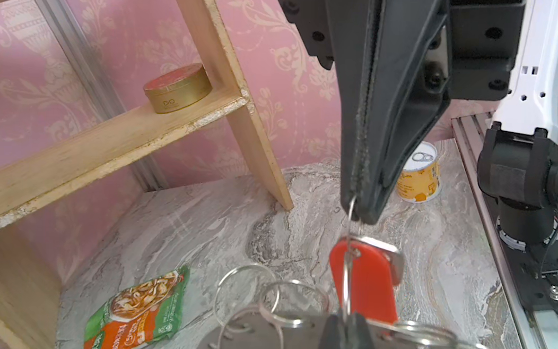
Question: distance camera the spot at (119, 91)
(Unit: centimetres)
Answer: 85.6cm.

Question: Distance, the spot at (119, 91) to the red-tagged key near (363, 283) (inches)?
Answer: 33.3in.

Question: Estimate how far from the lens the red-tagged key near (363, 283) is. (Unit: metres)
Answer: 0.126m.

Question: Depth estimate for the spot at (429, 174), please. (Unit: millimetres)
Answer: 527mm.

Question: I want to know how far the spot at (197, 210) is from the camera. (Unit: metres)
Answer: 0.776m.

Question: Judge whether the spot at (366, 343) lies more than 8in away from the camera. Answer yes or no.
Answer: No.

